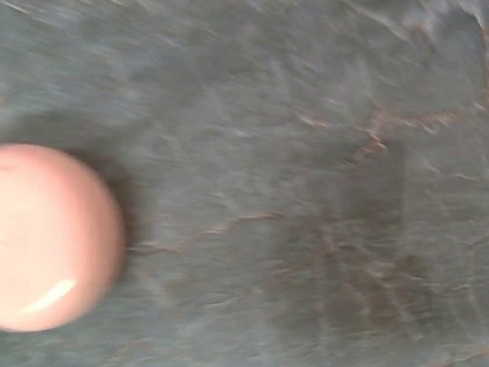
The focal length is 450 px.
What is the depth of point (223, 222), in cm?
12.5
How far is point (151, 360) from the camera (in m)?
0.132
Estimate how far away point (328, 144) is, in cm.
12.0
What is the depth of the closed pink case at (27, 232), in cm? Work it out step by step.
Actual size ≈ 4.8 cm
Edges: (27, 144), (27, 330)
Size in the image = 330 - 144 = 186 px
Distance from the camera = focal length · actual size / size in the image = 450 · 4.8 / 186 = 11.6 cm
